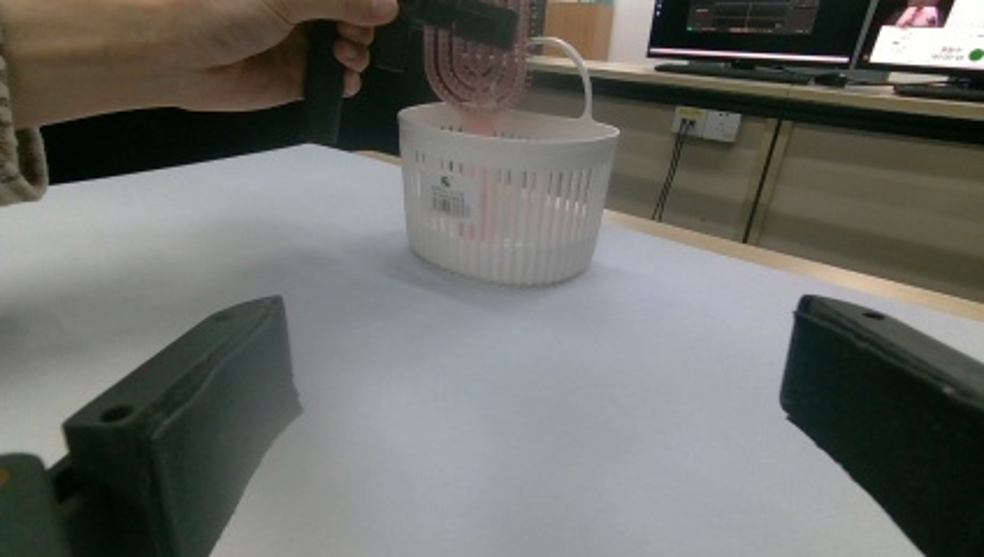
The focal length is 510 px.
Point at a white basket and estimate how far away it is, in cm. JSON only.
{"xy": [504, 191], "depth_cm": 31.2}
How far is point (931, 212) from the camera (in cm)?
119.7
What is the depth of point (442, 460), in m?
0.207
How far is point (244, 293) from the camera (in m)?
0.323
